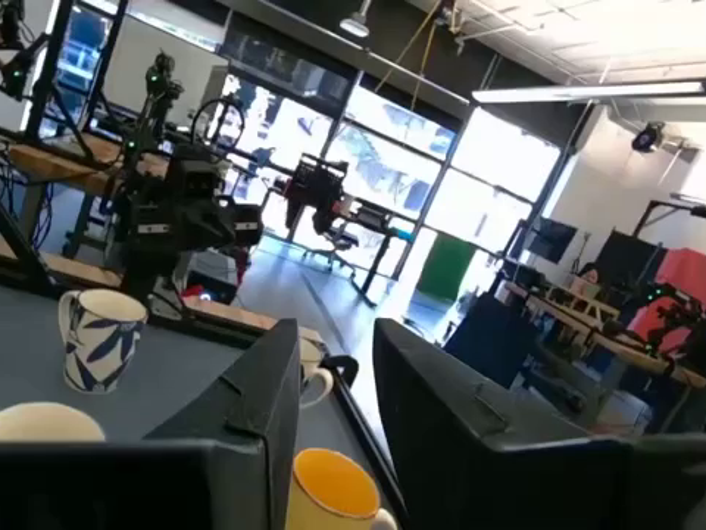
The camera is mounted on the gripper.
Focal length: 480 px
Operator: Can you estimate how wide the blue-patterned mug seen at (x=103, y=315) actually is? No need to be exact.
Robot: Just about 9 cm.
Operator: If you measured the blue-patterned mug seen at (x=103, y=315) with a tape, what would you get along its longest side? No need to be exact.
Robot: 12 cm or so.
